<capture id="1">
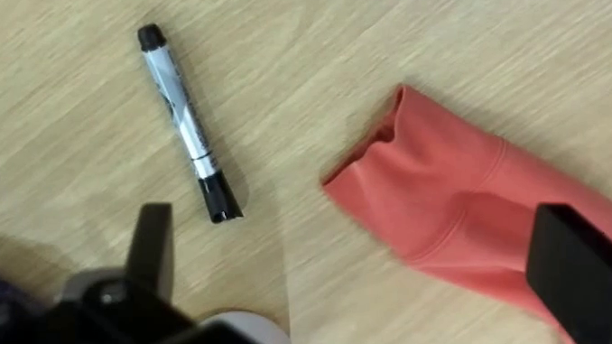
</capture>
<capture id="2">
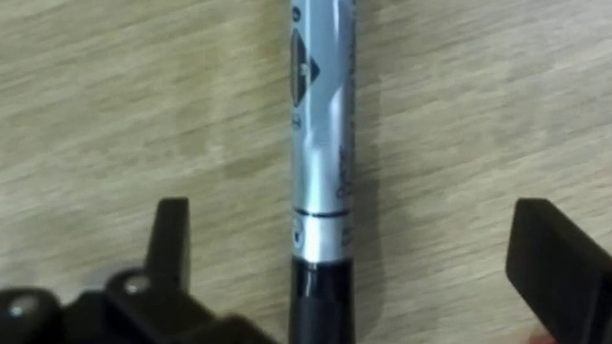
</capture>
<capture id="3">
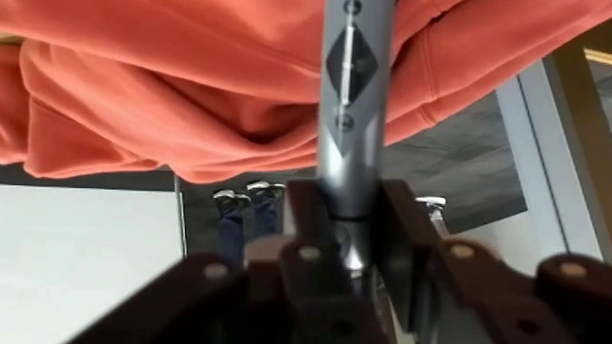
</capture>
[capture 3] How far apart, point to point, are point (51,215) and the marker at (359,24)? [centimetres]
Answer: 289.7
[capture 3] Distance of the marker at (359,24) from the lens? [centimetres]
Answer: 15.3
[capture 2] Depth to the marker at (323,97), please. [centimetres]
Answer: 16.0
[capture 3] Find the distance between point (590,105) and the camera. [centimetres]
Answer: 177.0
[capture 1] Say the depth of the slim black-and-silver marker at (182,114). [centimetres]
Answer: 39.0
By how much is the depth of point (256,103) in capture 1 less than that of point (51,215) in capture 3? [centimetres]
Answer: 239.9
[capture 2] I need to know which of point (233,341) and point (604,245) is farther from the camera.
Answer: point (604,245)
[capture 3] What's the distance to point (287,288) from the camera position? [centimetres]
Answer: 11.9
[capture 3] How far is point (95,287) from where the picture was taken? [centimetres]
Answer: 281.3
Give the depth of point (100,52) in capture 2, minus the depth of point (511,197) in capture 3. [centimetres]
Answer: -424.4
